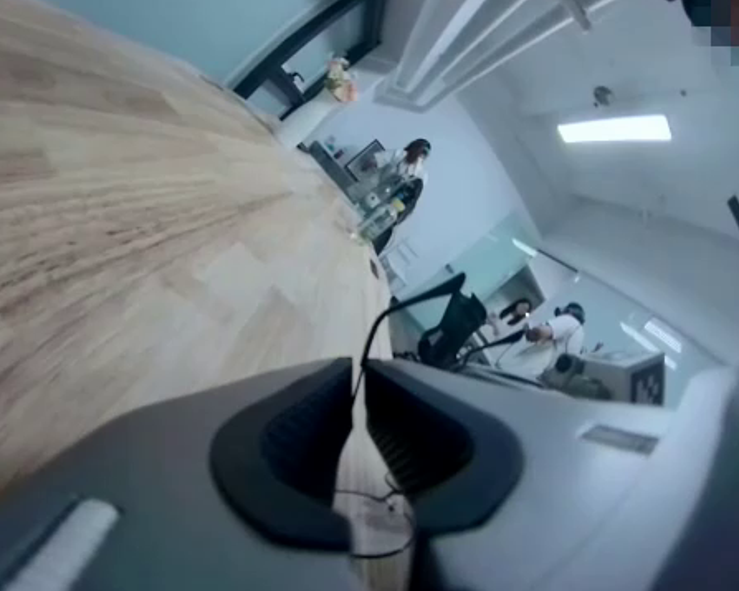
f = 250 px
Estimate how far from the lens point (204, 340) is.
Around 0.14 m
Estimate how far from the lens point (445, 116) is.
Around 2.74 m
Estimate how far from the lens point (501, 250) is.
Around 3.72 m
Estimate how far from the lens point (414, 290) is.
Around 3.86 m
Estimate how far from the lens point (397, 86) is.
Around 2.51 m
